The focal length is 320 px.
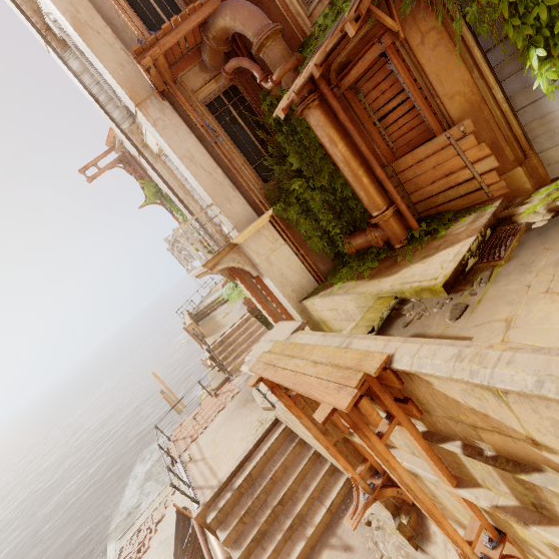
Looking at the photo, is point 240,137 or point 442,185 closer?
point 442,185

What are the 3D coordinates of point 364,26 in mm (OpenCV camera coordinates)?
(1545, -4593, 5746)

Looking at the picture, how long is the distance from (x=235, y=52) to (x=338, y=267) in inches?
235

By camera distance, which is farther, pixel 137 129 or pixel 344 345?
pixel 137 129

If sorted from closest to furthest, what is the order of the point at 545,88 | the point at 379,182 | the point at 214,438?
the point at 545,88 → the point at 379,182 → the point at 214,438

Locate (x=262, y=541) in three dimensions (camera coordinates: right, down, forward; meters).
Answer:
(-0.36, 5.99, 7.38)

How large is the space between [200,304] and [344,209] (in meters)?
23.2

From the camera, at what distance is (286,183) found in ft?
27.9

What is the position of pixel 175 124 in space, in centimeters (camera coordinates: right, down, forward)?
(-253, -380, 798)

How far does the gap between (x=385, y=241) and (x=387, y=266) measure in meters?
0.93

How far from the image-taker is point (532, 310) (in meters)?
3.58

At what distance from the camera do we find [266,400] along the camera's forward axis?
9.24 meters

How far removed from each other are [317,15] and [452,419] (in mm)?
7508

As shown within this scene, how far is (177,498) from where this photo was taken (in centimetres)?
2041

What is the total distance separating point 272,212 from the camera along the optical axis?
8.38 meters

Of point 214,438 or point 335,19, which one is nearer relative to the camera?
point 335,19

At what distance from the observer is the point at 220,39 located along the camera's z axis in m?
6.89

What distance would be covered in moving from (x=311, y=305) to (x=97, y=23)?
826 cm

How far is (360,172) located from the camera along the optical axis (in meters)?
6.74

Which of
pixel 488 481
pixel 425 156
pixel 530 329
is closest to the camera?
pixel 488 481

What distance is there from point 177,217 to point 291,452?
19678 millimetres

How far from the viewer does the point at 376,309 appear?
5.81 m

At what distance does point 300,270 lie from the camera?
347 inches
